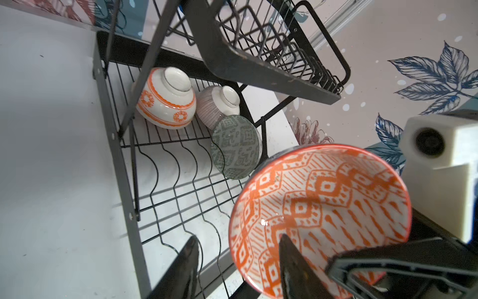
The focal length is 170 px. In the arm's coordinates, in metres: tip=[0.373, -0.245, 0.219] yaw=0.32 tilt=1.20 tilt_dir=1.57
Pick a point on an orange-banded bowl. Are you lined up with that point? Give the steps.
Orange-banded bowl: at (166, 104)
Going straight down, the gripper lands at: (139, 262)
Gap right in the picture ≈ -0.038 m, ignoring height (the point only appears right of the landing spot because of the viewpoint)
Gap up in the picture ≈ 0.197 m
Picture right, in the arm's axes = (cos(yaw), sin(yaw)) = (cos(0.32), sin(0.32)) = (0.949, 0.315)
Picture up, in the arm's axes = (-sin(yaw), cos(yaw)) = (-0.315, 0.949)
Move = gap right × picture right + gap up × picture up = -0.038 × (0.949, 0.315) + 0.197 × (-0.315, 0.949) = (-0.098, 0.175) m
Goal = tip + move = (0.373, -0.245) + (-0.098, 0.175) = (0.275, -0.070) m
Length of the move = √((-0.098)² + 0.175²) = 0.201 m
Lined up (within 0.02 m)? 0.201 ≥ 0.02, so no
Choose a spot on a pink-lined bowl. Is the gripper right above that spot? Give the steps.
Pink-lined bowl: at (217, 106)
Going straight down, the gripper lands at: (139, 262)
Gap right in the picture ≈ 0.053 m
Gap up in the picture ≈ 0.249 m
Picture right, in the arm's axes = (cos(yaw), sin(yaw)) = (cos(0.32), sin(0.32)) = (0.949, 0.315)
Picture up, in the arm's axes = (-sin(yaw), cos(yaw)) = (-0.315, 0.949)
Move = gap right × picture right + gap up × picture up = 0.053 × (0.949, 0.315) + 0.249 × (-0.315, 0.949) = (-0.028, 0.253) m
Goal = tip + move = (0.373, -0.245) + (-0.028, 0.253) = (0.345, 0.008) m
Length of the move = √((-0.028)² + 0.253²) = 0.255 m
Lined up (within 0.02 m)? 0.255 ≥ 0.02, so no
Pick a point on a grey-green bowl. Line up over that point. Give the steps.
Grey-green bowl: at (235, 147)
Going straight down, the gripper lands at: (139, 262)
Gap right in the picture ≈ 0.106 m
Gap up in the picture ≈ 0.180 m
Picture right, in the arm's axes = (cos(yaw), sin(yaw)) = (cos(0.32), sin(0.32)) = (0.949, 0.315)
Picture up, in the arm's axes = (-sin(yaw), cos(yaw)) = (-0.315, 0.949)
Move = gap right × picture right + gap up × picture up = 0.106 × (0.949, 0.315) + 0.180 × (-0.315, 0.949) = (0.044, 0.204) m
Goal = tip + move = (0.373, -0.245) + (0.044, 0.204) = (0.417, -0.041) m
Length of the move = √(0.044² + 0.204²) = 0.209 m
Lined up before the move (within 0.02 m)? 0.209 ≥ 0.02, so no
